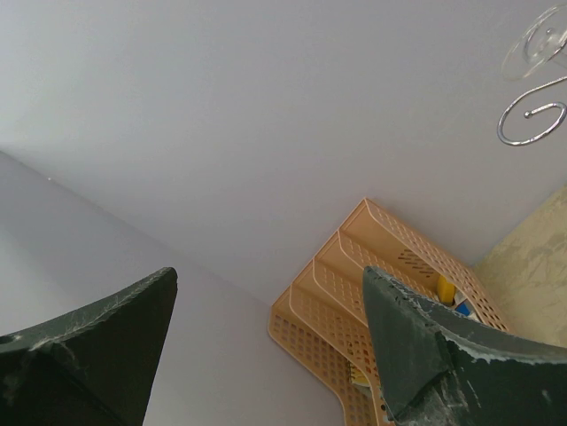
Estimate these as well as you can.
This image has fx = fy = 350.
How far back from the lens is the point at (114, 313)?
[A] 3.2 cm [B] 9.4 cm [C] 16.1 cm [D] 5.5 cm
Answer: [B] 9.4 cm
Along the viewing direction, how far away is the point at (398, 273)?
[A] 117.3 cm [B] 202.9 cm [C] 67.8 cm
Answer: [C] 67.8 cm
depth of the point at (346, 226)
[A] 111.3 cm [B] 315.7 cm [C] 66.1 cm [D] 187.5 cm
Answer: [C] 66.1 cm
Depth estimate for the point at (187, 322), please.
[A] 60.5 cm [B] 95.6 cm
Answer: [A] 60.5 cm
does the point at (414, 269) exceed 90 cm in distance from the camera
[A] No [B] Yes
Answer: [A] No
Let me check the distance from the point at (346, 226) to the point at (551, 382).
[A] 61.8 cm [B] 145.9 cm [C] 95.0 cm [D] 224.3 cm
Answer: [A] 61.8 cm
